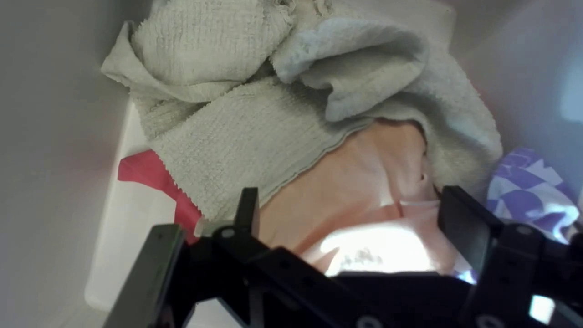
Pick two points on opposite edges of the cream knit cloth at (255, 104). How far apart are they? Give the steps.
Physical size ~ 24.2 cm
Edges: (140, 115), (470, 84)
Apparent size = sqrt((470 - 140)**2 + (115 - 84)**2) = 331 px
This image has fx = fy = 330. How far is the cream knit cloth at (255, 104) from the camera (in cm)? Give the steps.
Distance from the camera = focal length * physical size / apparent size = 330 * 24.2 / 331 = 24.1 cm
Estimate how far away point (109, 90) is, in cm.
25.5
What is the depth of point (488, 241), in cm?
12.4
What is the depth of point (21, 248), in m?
0.210
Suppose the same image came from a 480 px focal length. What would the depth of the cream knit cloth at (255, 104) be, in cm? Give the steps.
Distance from the camera = focal length * physical size / apparent size = 480 * 24.2 / 331 = 35.1 cm
